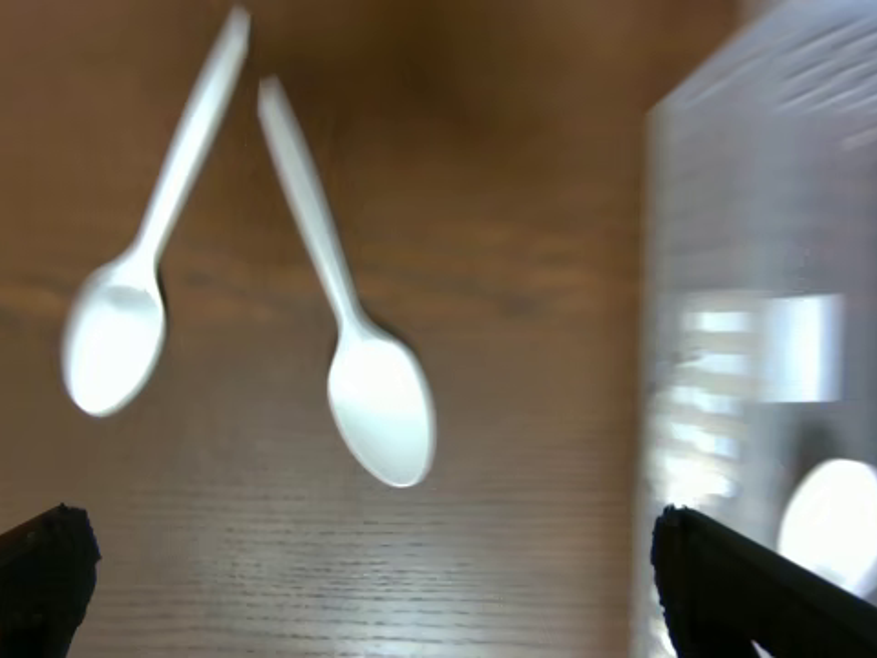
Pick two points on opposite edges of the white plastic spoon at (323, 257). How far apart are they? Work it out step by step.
Physical span ≈ 17.0 cm
Endpoints: (259, 98), (414, 483)
Span in pixels = sqrt((414 - 259)^2 + (483 - 98)^2) = 415 px
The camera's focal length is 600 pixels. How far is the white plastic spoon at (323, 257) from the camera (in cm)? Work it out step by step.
Distance = focal length * physical span / span in pixels = 600 * 17.0 / 415 = 24.6 cm
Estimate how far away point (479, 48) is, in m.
0.241
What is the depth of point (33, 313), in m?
0.240
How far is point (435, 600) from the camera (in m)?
0.252
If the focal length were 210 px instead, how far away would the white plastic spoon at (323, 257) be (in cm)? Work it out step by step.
Distance = focal length * physical span / span in pixels = 210 * 17.0 / 415 = 8.6 cm
